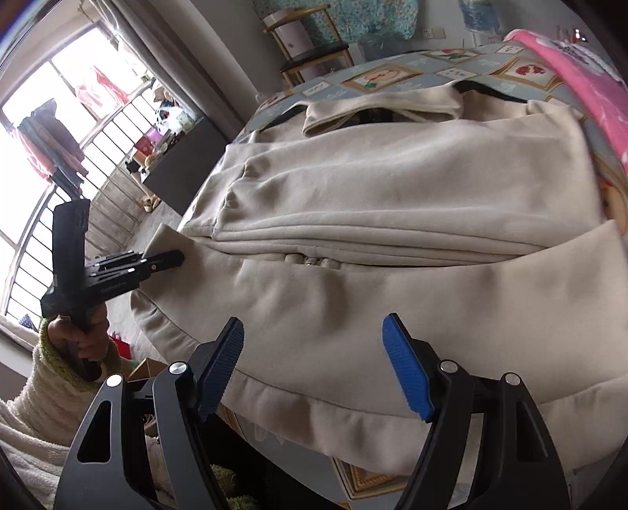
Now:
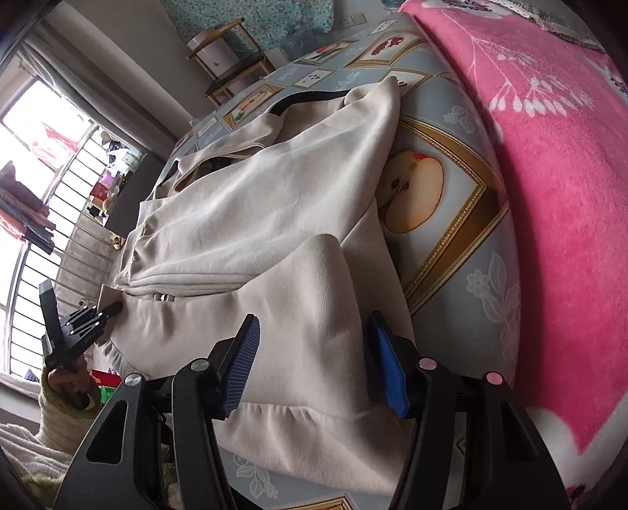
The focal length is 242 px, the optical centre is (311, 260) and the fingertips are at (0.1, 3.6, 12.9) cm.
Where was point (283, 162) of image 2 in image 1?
[509, 140]
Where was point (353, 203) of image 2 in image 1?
[597, 203]
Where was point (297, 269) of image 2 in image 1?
[602, 250]
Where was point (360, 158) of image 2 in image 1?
[586, 169]
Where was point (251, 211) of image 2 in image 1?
[482, 178]
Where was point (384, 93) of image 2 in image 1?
[570, 118]
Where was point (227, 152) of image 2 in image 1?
[406, 107]
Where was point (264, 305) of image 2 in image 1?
[557, 280]
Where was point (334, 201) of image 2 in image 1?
[581, 198]
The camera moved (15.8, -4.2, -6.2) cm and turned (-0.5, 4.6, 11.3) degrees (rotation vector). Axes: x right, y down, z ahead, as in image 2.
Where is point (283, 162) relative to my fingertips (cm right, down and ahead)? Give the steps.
Same point in image 1: (509, 140)
Lens distortion: too large to triangulate
Estimated depth ≈ 20.3 cm
Right of the camera ≈ -2.5 cm
Down from the camera ≈ -8.7 cm
Offset = (right, down, depth) − fingertips = (-2.5, -8.7, 20.3) − (0.1, 3.6, 12.9) = (-2.6, -12.3, 7.4) cm
Between the fingers? no
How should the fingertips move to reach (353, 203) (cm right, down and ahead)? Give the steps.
Same point in image 1: (597, 203)
Lens distortion: too large to triangulate
Estimated depth ≈ 14.6 cm
Right of the camera = (x − centre x) × depth / focal length = (353 − 311) × 14.6 / 242 = 2.5 cm
Down from the camera = (y − centre y) × depth / focal length = (203 − 260) × 14.6 / 242 = -3.4 cm
Offset = (right, down, depth) − fingertips = (2.5, -3.4, 14.6) − (0.1, 3.6, 12.9) = (2.4, -7.0, 1.7) cm
Between the fingers? no
